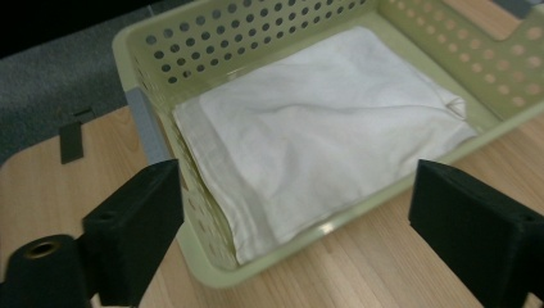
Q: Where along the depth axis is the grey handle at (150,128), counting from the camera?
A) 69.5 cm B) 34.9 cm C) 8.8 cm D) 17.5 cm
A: D
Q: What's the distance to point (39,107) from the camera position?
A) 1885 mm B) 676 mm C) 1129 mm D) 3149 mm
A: C
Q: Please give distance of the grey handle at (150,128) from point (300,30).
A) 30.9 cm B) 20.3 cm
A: B
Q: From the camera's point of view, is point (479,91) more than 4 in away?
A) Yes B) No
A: A
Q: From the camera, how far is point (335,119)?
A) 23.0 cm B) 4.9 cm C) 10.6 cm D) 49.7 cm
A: A
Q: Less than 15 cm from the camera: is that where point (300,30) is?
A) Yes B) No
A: B
